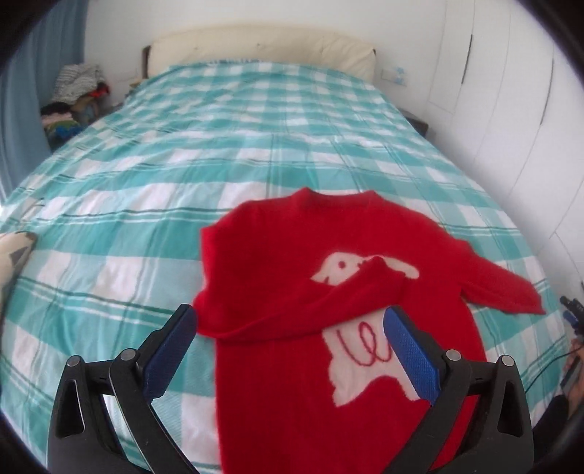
Is the distance from the camera to point 280,283 greater than the distance to point 247,147?
No
Would you say point 133,235 sits under 660 millimetres away from the camera?
Yes
Give me the direct distance from point 133,235 to point 394,130. Measure in mm.
As the crow flies, point 133,235 to point 394,130 is 985 millimetres.
